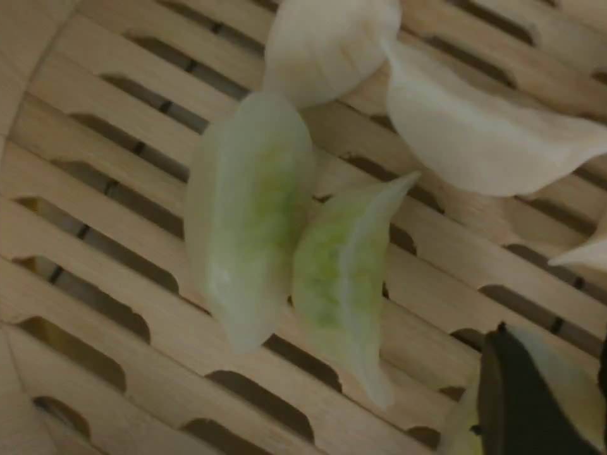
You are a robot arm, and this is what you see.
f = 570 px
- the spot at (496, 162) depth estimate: 0.137m
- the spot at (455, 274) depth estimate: 0.148m
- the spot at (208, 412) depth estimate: 0.147m
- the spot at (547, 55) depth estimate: 0.157m
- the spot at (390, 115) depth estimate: 0.148m
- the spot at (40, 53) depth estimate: 0.164m
